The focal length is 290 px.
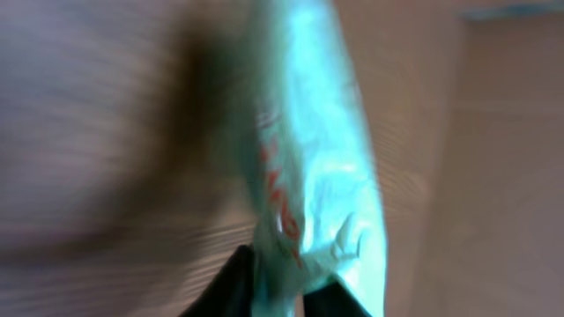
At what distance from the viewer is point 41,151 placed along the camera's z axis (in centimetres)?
9.1

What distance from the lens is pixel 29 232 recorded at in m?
0.091

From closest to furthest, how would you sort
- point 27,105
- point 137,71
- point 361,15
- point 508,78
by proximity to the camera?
point 27,105, point 137,71, point 361,15, point 508,78

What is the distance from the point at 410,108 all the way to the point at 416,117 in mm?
39

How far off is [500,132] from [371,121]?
429 mm

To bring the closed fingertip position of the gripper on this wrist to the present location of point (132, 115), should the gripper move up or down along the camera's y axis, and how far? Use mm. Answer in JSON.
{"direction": "up", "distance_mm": 51}

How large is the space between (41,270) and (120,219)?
28mm

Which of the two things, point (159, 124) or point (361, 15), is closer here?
point (159, 124)

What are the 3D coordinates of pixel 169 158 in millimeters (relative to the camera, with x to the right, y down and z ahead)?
(-48, 0, 126)

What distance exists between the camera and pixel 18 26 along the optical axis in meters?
0.083

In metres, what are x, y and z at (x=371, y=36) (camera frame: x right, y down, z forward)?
(0.087, -0.114, 0.270)

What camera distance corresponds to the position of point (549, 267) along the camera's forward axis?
1.615ft

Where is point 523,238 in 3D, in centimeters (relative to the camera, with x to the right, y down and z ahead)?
(44.5, 14.8, 51.5)

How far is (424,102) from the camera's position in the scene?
1.487ft

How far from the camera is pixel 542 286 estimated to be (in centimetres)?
49.4

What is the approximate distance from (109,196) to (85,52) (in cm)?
5.2

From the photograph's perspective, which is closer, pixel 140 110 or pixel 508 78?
pixel 140 110

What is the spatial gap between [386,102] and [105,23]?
0.288 m

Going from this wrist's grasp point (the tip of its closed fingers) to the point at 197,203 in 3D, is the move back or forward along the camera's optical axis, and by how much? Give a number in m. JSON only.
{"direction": "forward", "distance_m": 0.046}

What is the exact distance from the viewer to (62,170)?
3.76 inches

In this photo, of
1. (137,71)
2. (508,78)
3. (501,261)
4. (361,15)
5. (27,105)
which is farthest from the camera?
(508,78)

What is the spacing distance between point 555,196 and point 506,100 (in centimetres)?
19.5

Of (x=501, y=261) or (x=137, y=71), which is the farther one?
(x=501, y=261)

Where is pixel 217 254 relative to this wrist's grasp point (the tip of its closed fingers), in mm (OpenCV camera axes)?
(-34, 18, 60)

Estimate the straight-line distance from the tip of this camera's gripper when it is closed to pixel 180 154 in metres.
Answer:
0.067

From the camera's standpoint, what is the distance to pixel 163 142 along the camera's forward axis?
122mm

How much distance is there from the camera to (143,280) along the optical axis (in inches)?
4.88
